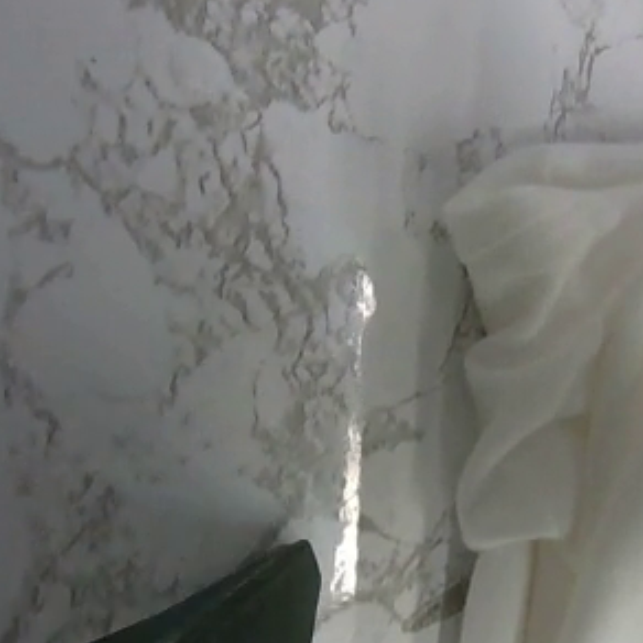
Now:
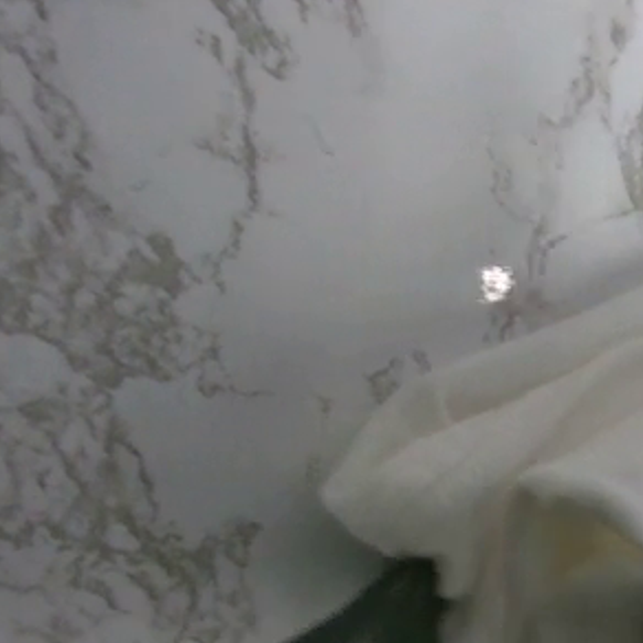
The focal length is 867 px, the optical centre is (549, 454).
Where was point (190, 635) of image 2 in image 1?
[304, 363]
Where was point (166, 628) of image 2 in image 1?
[286, 353]
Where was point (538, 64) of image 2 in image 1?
out of view
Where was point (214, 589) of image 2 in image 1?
[325, 321]
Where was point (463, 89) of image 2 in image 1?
out of view
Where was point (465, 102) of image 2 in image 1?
out of view
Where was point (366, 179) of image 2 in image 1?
out of view
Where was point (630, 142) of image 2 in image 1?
out of view
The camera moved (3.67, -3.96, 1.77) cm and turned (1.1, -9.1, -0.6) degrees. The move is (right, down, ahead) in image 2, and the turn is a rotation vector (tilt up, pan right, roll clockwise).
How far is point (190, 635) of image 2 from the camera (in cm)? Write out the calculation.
Same point in image 1: (304, 363)
Lens distortion: small
With the camera's turn undone = (304, 363) rotated by (-1.1, 9.1, 0.6) degrees = (449, 381)
Parallax in x = 449 − 190 = 259 px
Pixels from centre = 449 − 549 = -100 px
Depth = (focal length × move right − pixels from centre × move ahead) / parallax = (867 × 3.67 − (-100) × 1.77) / 259 = (3181.89 − (-177)) / 259 = 3358.89 / 259 = 13.0 cm
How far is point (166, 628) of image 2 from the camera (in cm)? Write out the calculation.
Same point in image 1: (286, 353)
Lens distortion: small
With the camera's turn undone = (286, 353) rotated by (-1.1, 9.1, 0.6) degrees = (432, 371)
Parallax in x = 432 − 166 = 266 px
Pixels from centre = 432 − 549 = -117 px
Depth = (focal length × move right − pixels from centre × move ahead) / parallax = (867 × 3.67 − (-117) × 1.77) / 266 = (3181.89 − (-207.09)) / 266 = 3388.98 / 266 = 12.7 cm
